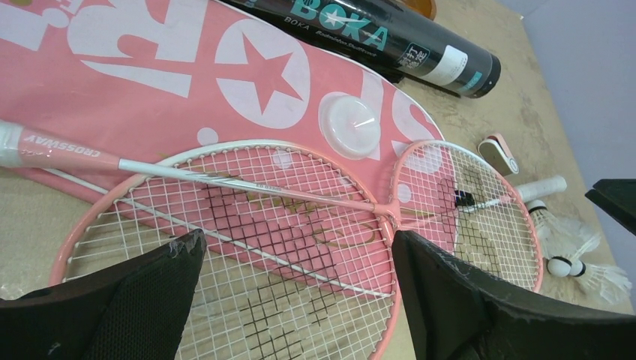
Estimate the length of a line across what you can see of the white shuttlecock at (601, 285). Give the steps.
Real size: about 6.0 cm
Opposite edges: (598, 300), (607, 265)
Apparent size = sqrt((607 - 598)^2 + (300 - 265)^2) = 36 px
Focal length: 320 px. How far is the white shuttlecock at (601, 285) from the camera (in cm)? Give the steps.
Distance = focal length * real size / apparent size = 320 * 6.0 / 36 = 53.3 cm
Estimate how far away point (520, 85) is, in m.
0.64
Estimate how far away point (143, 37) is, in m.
0.24
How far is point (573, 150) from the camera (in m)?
0.71
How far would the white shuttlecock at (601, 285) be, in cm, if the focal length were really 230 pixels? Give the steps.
Distance = focal length * real size / apparent size = 230 * 6.0 / 36 = 38.3 cm
